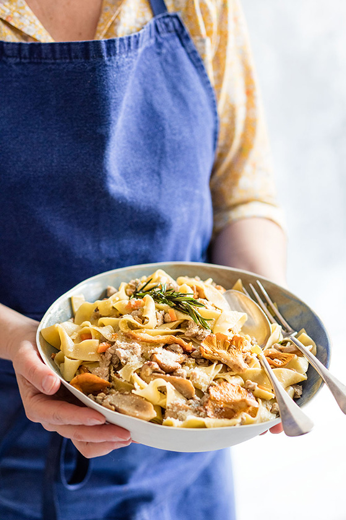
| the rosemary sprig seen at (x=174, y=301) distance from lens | 64.5 centimetres |
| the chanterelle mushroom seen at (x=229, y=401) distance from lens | 54.6 centimetres |
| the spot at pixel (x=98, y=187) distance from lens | 71.5 centimetres |
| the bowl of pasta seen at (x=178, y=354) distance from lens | 58.5 centimetres |
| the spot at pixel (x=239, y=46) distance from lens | 83.0 centimetres |
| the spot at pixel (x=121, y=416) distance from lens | 52.4 centimetres |
